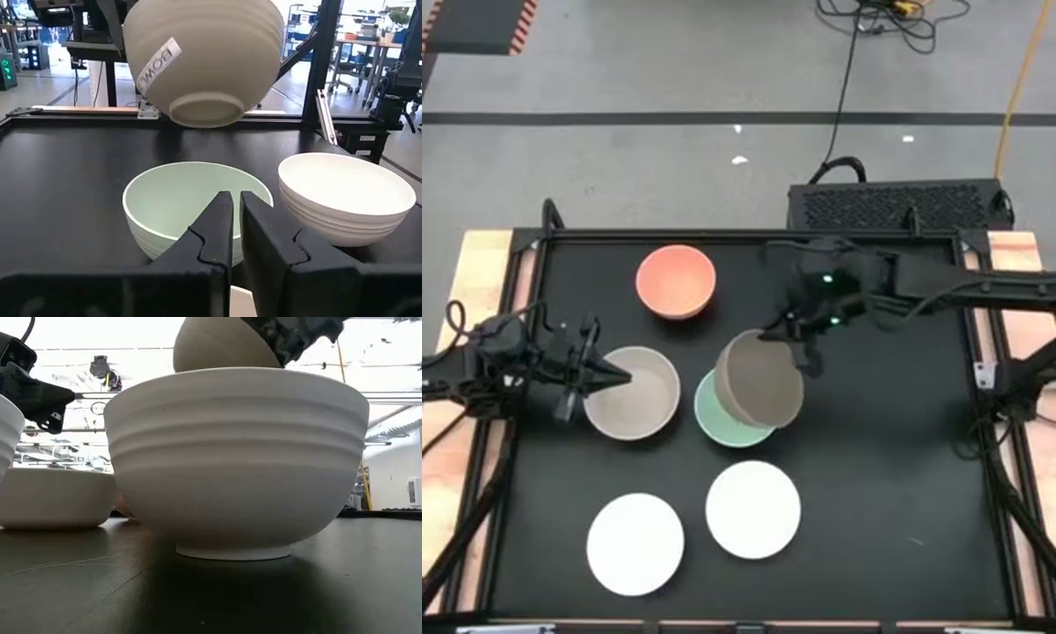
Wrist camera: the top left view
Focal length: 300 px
Input: Is the mint green bowl seen at (x=192, y=205) right of the gripper or left of it?
Output: Left, I think.
Input: What distance is the mint green bowl seen at (x=192, y=205) from the camera at?
Output: Somewhere near 36.3 centimeters.
